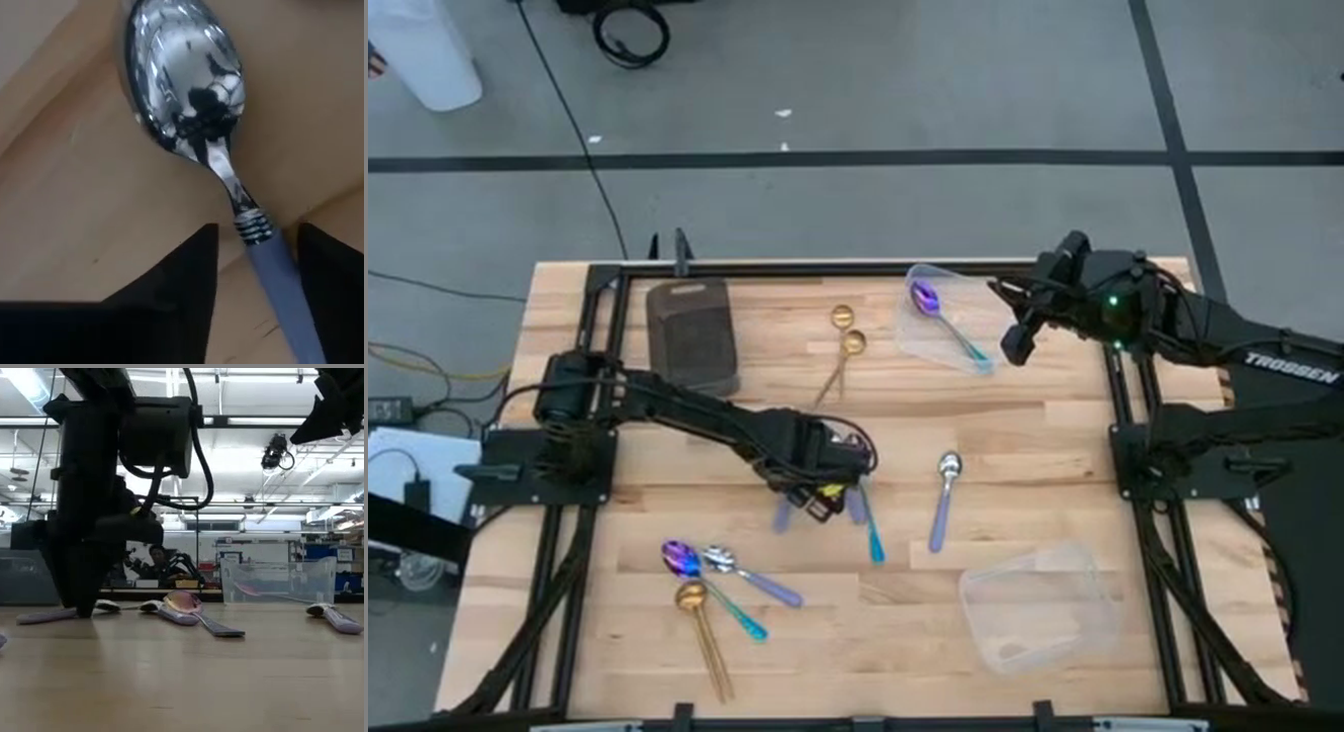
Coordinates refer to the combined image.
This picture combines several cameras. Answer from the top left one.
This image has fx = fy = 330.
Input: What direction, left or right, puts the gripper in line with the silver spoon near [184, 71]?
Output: left
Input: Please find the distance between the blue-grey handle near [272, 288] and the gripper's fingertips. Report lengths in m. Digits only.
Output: 0.016
